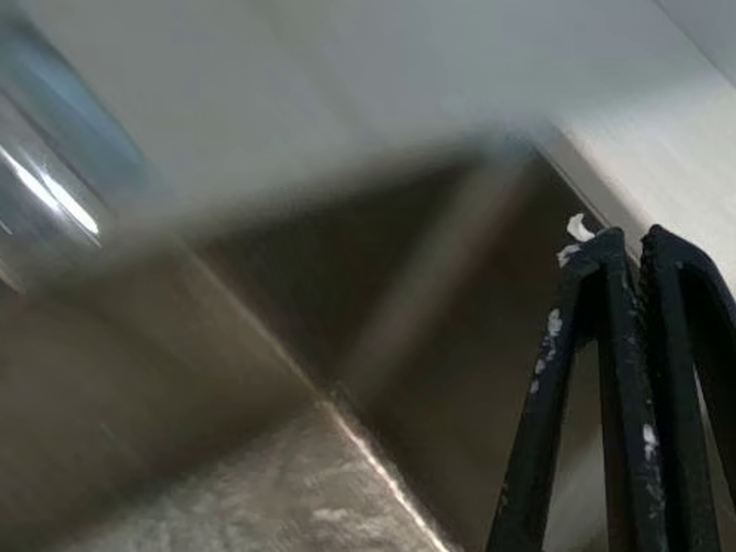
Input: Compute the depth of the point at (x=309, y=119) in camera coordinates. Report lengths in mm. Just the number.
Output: 394
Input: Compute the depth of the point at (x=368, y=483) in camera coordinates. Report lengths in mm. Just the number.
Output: 527
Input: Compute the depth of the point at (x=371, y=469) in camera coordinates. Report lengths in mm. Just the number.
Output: 528
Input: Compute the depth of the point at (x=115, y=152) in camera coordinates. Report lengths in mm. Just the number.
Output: 335
